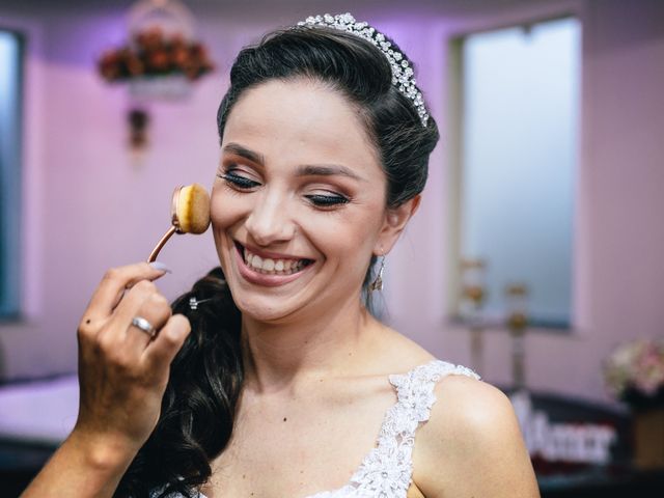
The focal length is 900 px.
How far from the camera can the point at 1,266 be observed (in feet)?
18.9

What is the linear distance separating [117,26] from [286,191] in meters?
4.87

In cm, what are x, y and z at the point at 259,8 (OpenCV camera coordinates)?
(-45, -150, 563)

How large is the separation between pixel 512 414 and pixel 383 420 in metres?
0.21

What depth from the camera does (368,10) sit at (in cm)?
537

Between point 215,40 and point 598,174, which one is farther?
point 215,40

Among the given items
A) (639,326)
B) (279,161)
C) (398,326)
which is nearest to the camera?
(279,161)

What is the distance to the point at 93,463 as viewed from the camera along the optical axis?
1.19m

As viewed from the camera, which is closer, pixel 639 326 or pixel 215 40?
pixel 639 326

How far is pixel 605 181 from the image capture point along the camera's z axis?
467cm

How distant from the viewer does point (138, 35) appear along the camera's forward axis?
502 centimetres

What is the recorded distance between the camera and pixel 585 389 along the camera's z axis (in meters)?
4.75

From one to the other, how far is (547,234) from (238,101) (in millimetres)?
4019

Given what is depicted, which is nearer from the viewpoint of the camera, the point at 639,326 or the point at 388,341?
the point at 388,341

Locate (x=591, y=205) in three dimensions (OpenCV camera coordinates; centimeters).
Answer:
(137, -23, 476)

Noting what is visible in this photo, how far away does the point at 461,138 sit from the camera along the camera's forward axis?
5.59 meters

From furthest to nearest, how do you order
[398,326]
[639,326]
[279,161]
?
1. [398,326]
2. [639,326]
3. [279,161]

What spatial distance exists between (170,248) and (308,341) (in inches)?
173

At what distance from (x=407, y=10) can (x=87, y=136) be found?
2.17 meters

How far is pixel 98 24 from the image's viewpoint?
5.80 m

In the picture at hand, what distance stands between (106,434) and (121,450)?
0.03 meters

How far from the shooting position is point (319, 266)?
1.40 m

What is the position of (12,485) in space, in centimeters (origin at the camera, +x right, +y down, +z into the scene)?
(-104, 77, 294)
